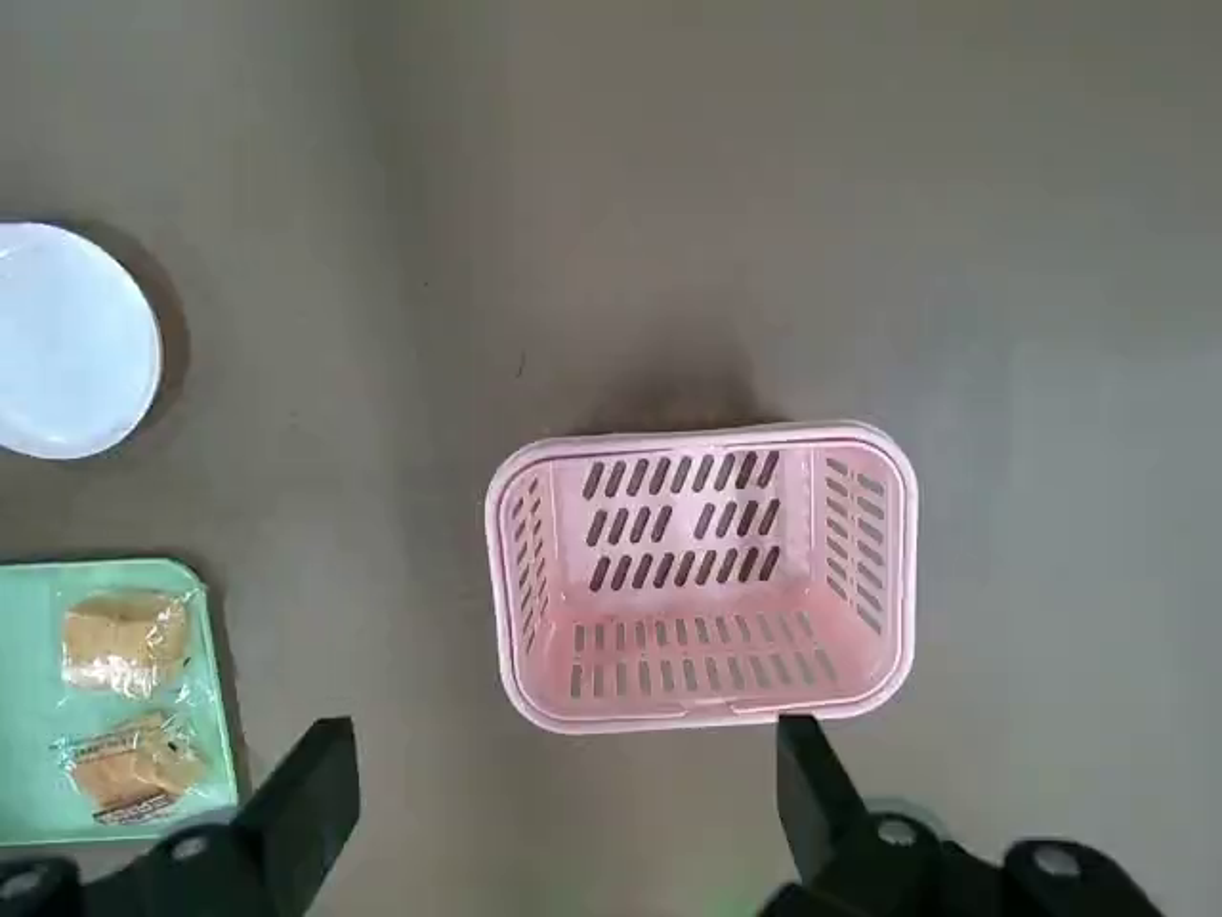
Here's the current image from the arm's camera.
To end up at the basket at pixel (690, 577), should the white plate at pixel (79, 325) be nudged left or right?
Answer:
Right
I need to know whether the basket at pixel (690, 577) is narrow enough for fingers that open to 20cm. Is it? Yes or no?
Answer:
No
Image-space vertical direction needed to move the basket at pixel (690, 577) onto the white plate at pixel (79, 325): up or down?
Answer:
Up
